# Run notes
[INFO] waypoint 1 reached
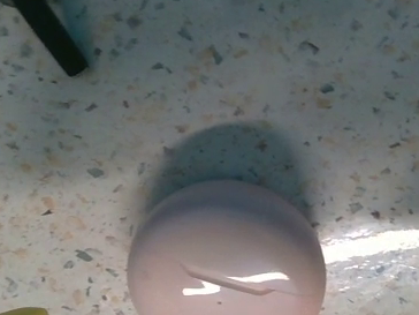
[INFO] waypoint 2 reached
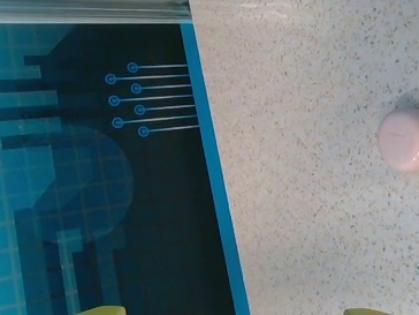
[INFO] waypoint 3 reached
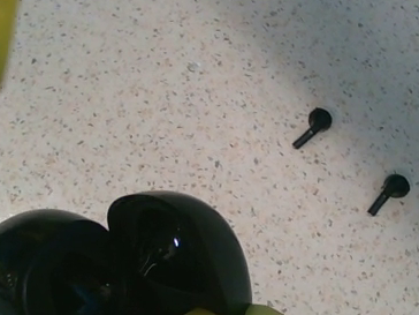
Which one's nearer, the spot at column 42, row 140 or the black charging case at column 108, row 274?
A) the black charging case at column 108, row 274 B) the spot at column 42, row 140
A) the black charging case at column 108, row 274
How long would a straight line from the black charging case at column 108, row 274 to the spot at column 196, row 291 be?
1.6 cm
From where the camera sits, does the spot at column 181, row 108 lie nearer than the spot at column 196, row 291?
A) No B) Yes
A) No
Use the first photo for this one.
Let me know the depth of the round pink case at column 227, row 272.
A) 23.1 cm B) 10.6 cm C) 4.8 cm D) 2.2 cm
B) 10.6 cm
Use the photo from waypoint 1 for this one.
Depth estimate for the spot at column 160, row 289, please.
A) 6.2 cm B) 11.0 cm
B) 11.0 cm
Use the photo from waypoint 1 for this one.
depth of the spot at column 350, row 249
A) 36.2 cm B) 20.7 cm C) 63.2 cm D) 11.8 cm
D) 11.8 cm
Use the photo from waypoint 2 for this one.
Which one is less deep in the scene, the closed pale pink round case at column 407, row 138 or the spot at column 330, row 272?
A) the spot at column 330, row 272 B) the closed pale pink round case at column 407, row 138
B) the closed pale pink round case at column 407, row 138
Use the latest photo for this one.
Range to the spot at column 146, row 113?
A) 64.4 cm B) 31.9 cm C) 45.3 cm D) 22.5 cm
B) 31.9 cm
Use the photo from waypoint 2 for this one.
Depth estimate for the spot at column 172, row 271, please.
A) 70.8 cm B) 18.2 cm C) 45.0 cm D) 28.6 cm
A) 70.8 cm
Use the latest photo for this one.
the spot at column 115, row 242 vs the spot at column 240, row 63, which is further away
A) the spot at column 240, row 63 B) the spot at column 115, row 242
A) the spot at column 240, row 63
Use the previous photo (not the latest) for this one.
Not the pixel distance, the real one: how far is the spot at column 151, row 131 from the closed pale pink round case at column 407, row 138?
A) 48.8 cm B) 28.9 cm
A) 48.8 cm
